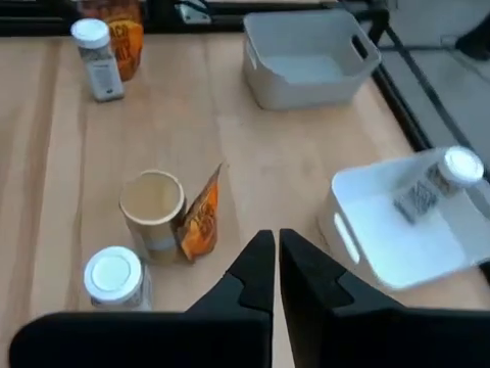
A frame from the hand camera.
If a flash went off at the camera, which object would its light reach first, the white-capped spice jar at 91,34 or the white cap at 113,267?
the white cap
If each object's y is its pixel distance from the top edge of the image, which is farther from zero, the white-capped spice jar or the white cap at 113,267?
the white cap
